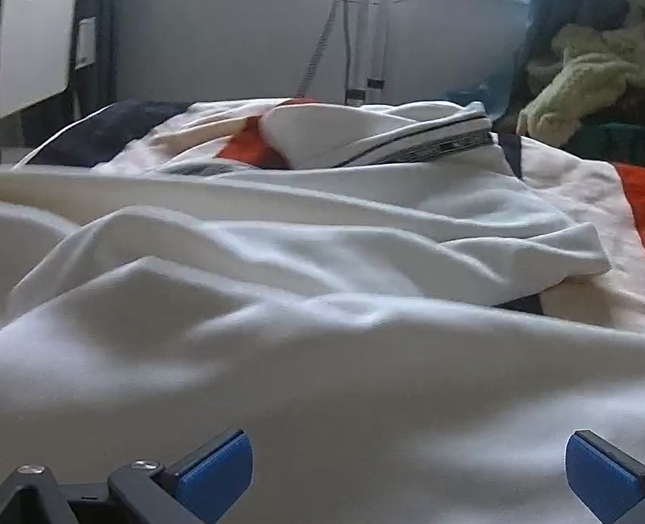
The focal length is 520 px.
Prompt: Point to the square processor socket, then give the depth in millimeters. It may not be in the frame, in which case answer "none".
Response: none

Prompt: Can you see whether the spot at (11, 517) or the spot at (563, 383) is farther from the camera? Reply in plain English.
Response: The spot at (563, 383) is more distant.

Prompt: Say whether the spot at (147, 221) sits closer to the lens than the large white garment near (280, 354) does. It may not be in the frame, in which case answer "none".
Response: No

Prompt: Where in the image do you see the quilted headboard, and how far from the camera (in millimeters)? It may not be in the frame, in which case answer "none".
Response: none

